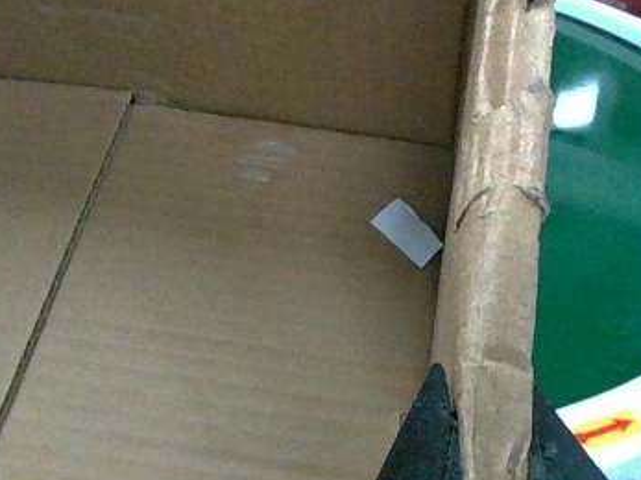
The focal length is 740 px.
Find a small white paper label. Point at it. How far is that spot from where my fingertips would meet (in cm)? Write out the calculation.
Where the fingertips would meet: pixel (472, 384), depth: about 10.1 cm
Small white paper label: pixel (398, 220), depth: about 30.8 cm
Forward = object depth - fingertip depth = 30.8 - 10.1 = 20.7 cm
Right of the fingertips: about -1.3 cm
Down from the fingertips: about -2.1 cm
Straight-line distance = sqrt(forward^2 + right^2 + down^2) = sqrt(20.7^2 + (-1.3)^2 + (-2.1)^2) = 20.8 cm
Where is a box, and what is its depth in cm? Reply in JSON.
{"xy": [156, 30], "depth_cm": 29.6}
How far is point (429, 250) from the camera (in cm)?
30.0
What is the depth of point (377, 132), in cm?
32.9
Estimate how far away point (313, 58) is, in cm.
29.5
